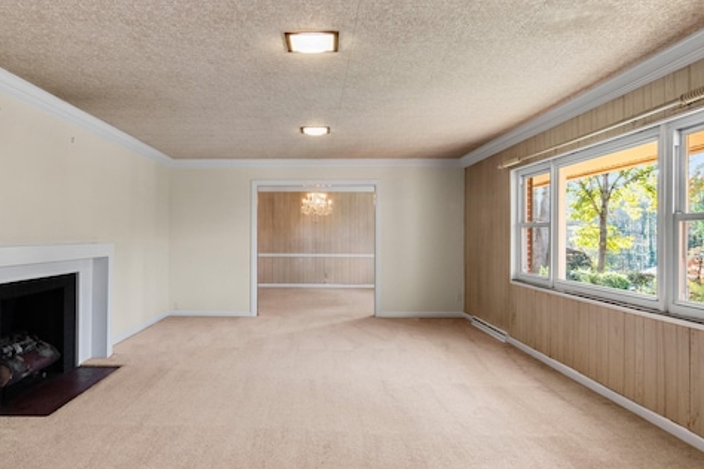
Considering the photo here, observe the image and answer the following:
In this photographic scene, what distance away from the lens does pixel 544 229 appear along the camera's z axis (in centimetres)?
482

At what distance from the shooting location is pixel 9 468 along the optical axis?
2.23 meters

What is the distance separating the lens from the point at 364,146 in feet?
19.1

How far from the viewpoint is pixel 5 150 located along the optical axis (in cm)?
310

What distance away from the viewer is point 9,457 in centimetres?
234

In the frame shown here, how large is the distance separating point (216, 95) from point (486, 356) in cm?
350

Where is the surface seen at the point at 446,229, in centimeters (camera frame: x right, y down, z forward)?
(136, -7, 700)

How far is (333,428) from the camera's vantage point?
2.87m

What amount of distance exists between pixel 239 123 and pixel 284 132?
59 cm

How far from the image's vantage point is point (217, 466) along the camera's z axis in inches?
91.8

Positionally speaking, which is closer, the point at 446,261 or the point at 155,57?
the point at 155,57

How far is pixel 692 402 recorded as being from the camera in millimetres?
2826

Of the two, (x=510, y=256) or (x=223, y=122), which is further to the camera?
(x=510, y=256)

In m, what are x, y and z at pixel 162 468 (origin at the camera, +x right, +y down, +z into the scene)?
(-0.97, 1.20, 2.29)

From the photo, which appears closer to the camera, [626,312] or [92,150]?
[626,312]

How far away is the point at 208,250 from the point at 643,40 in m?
5.57

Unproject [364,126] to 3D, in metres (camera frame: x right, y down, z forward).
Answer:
(0.12, -1.10, 4.82)

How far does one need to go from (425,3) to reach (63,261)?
134 inches

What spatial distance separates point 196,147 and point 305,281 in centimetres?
581

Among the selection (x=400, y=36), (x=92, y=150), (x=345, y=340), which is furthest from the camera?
(x=345, y=340)

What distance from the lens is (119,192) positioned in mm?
4948

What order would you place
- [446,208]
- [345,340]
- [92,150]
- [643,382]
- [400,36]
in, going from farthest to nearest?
1. [446,208]
2. [345,340]
3. [92,150]
4. [643,382]
5. [400,36]

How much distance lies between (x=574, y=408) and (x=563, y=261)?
5.06ft
